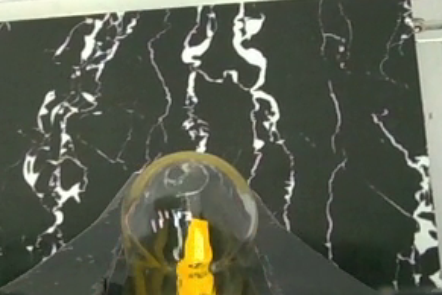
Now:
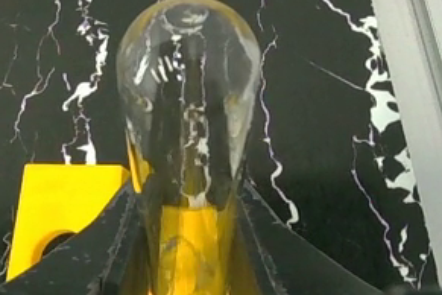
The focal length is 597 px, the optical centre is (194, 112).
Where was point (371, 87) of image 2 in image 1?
[417, 215]
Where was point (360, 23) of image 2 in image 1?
[415, 160]
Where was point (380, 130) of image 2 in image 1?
[420, 252]
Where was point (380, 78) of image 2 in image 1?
[426, 209]
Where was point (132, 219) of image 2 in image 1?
on the gripper
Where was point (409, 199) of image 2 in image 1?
out of view
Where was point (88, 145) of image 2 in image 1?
hidden
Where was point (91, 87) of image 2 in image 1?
hidden
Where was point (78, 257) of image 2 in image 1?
on the gripper
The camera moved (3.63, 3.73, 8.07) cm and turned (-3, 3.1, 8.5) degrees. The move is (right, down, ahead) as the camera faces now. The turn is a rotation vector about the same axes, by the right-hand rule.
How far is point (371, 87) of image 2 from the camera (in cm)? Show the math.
In image 1: (417, 215)
Lens distortion: small
Corrected for the turn = (417, 215) rotated by (3, -3.1, -8.5) degrees = (390, 151)
Disparity in y = 151 - 87 = 64 px
Pixels from centre = 151 - 112 = 39 px
Depth = (focal length * move down - pixels from centre * move ahead) / disparity = (597 * 3.73 - 39 * 8.07) / 64 = (2226.81 - 314.73) / 64 = 1912.08 / 64 = 29.9 cm
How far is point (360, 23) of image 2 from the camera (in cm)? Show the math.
In image 1: (415, 160)
Lens distortion: small
Corrected for the turn = (415, 160) rotated by (3, -3.1, -8.5) degrees = (381, 98)
Disparity in y = 98 - 23 = 75 px
Pixels from centre = 98 - 112 = -14 px
Depth = (focal length * move down - pixels from centre * move ahead) / disparity = (597 * 3.73 - (-14) * 8.07) / 75 = (2226.81 - (-112.98)) / 75 = 2339.79 / 75 = 31.2 cm
